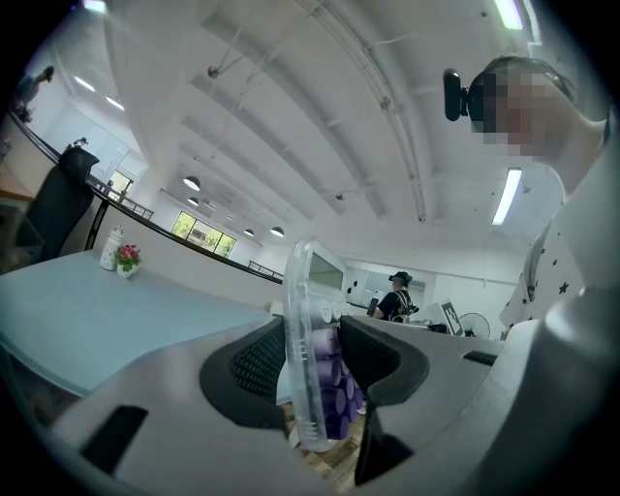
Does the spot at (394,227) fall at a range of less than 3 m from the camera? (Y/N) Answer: N
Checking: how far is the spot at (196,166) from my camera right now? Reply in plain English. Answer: Estimated at 4.26 m.
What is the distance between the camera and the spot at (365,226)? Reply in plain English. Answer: 4.29 m.
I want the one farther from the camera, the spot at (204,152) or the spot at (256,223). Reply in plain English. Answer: I'd go with the spot at (256,223).
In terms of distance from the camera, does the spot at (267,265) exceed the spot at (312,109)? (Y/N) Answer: Y
